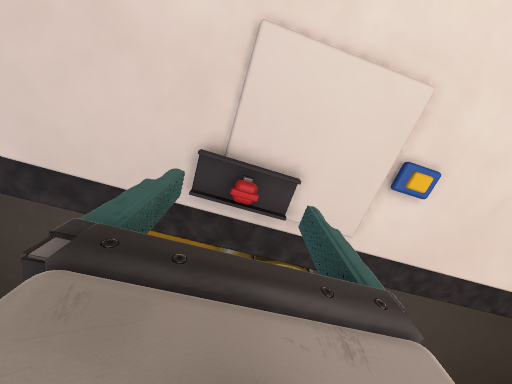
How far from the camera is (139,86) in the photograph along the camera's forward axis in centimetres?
39.9

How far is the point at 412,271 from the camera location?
24.73 inches

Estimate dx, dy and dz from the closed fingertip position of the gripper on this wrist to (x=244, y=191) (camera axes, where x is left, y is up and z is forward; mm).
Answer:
(12, 9, 211)

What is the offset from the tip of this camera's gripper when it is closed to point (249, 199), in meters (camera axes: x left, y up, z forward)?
(0.003, -0.007, 0.213)

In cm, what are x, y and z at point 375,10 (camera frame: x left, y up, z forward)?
(-21.2, 32.2, 36.8)

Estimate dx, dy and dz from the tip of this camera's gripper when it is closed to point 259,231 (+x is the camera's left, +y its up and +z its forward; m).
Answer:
(-0.019, -0.100, 0.379)

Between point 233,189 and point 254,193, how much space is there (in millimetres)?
42

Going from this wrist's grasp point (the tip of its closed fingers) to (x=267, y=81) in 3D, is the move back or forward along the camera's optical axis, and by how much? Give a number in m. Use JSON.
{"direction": "forward", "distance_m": 0.204}

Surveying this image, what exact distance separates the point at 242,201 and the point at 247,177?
0.167 feet

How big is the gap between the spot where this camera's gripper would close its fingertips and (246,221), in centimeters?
33.3

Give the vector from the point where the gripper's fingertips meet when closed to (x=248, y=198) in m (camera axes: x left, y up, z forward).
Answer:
(0.005, -0.005, 0.212)

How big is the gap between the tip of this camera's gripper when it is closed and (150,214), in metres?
0.08

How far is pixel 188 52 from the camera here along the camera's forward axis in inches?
15.04

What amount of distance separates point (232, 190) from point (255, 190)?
1.76 inches

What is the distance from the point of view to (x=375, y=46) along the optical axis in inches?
15.24

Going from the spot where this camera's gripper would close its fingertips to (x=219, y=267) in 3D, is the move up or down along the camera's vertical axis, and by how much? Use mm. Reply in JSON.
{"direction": "down", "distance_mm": 16}

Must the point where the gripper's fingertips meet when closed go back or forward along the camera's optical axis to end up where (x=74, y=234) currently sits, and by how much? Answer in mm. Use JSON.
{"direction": "back", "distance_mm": 112}

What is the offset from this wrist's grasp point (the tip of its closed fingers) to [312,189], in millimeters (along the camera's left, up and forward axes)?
(-138, 13, 284)

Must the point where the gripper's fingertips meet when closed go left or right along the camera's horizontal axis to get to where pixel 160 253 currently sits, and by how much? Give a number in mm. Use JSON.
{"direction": "left", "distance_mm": 20}

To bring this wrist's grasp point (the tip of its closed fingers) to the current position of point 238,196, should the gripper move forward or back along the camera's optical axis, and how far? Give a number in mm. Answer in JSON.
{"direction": "forward", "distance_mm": 210}
